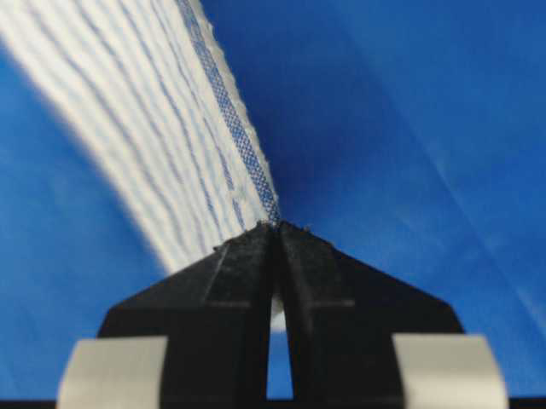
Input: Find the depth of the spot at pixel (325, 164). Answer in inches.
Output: roughly 12.1 in
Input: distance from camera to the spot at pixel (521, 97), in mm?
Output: roughly 304 mm
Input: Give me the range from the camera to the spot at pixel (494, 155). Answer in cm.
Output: roughly 30.3 cm
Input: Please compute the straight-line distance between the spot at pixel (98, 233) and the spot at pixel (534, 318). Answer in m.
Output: roughly 0.238 m
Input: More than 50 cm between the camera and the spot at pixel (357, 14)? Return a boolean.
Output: false
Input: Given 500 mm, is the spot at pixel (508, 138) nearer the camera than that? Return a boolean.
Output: true
